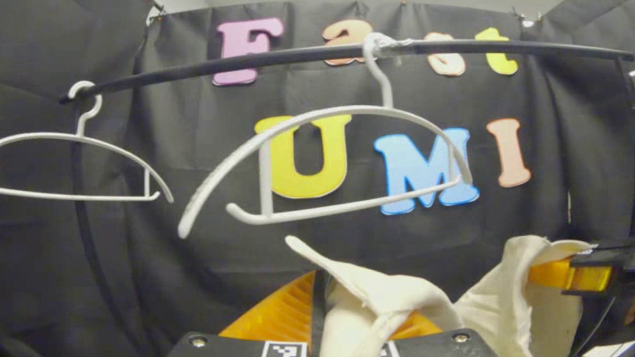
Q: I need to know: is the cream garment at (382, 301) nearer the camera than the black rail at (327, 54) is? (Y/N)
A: Y
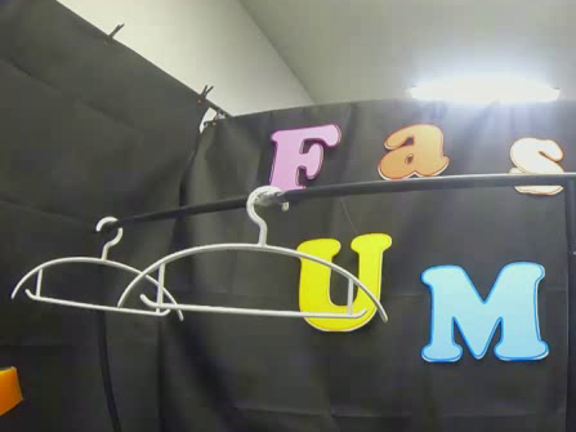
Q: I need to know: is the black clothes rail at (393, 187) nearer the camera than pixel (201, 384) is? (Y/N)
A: Y
